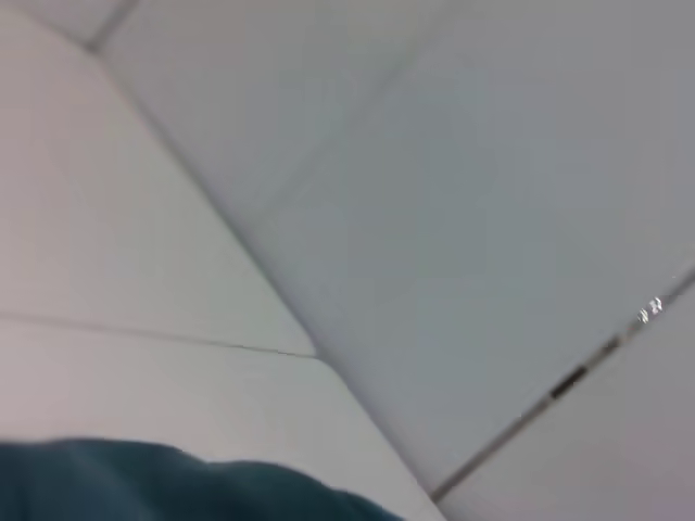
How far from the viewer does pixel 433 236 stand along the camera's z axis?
2.300 feet

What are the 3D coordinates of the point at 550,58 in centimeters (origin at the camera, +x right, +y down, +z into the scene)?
(21.2, -21.0, 67.6)

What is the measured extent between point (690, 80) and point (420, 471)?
45.4cm

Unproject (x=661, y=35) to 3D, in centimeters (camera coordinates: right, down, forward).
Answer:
(30.5, -21.9, 63.4)

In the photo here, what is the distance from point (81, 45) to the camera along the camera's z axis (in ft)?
3.088

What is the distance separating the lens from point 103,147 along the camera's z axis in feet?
2.293

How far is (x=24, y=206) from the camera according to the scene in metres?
0.479

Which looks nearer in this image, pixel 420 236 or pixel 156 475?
pixel 156 475

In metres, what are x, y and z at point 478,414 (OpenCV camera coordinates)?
(0.136, 0.148, 0.656)

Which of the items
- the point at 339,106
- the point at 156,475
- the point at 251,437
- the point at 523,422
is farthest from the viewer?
the point at 339,106

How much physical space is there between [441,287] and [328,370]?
0.493 ft

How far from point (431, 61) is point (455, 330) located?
11.68 inches

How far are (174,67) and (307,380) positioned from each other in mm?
487

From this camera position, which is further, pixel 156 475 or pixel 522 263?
pixel 522 263

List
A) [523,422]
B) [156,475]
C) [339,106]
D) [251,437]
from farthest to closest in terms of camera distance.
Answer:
[339,106] → [523,422] → [251,437] → [156,475]

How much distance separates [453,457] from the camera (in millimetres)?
660

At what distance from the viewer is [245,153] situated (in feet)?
2.692

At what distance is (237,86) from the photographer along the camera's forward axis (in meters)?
0.839

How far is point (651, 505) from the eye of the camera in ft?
1.915

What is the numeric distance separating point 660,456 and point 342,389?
303 millimetres

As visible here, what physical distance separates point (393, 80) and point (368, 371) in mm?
326

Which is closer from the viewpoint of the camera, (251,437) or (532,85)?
(251,437)

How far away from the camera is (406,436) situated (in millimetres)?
683
